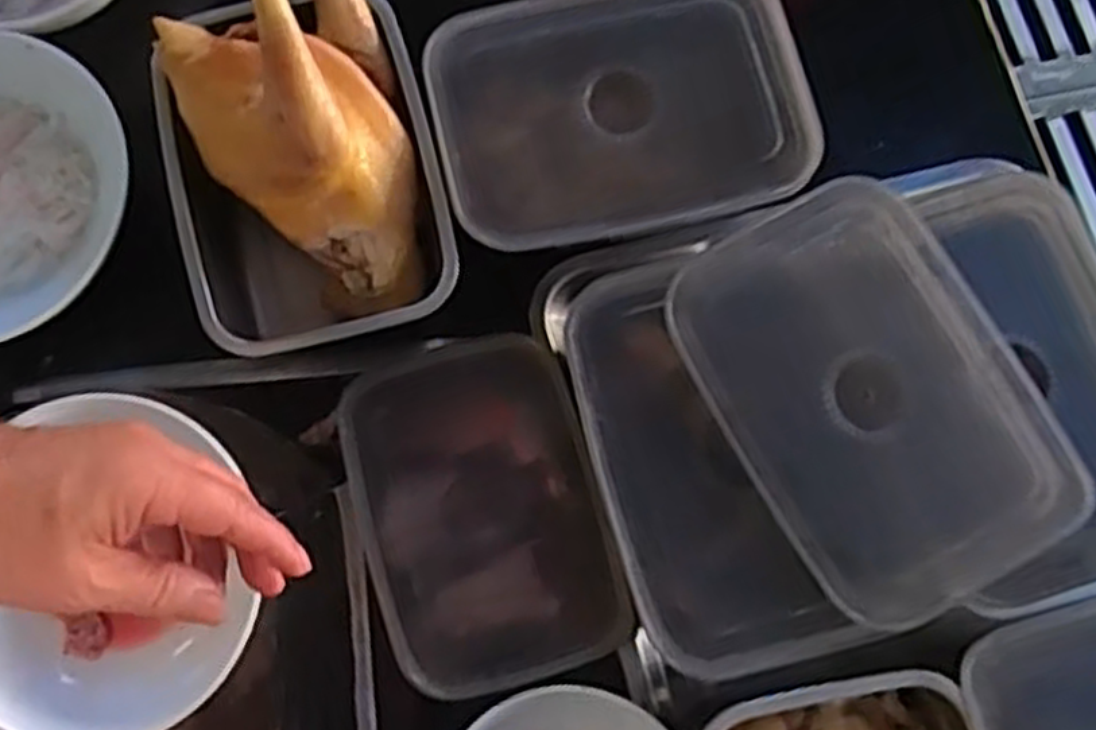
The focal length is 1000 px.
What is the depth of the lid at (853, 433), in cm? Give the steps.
Endpoints: (757, 219), (995, 584)
Actual size ≈ 23.0 cm
Size in the image = √((995 − 757)² + (584 − 219)²) = 436 px
Depth = focal length × actual size / size in the image = 1000 × 23.0 / 436 = 52.8 cm
